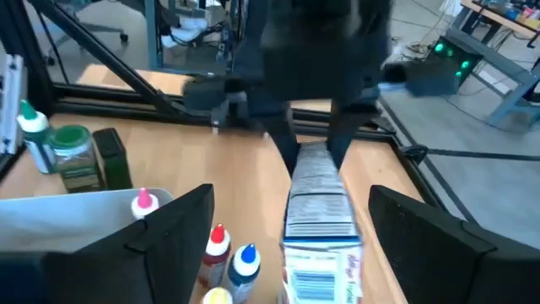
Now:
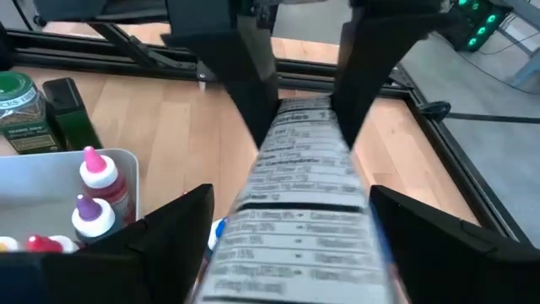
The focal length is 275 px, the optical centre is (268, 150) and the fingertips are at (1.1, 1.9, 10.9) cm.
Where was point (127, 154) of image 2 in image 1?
[166, 194]
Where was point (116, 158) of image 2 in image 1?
[158, 196]
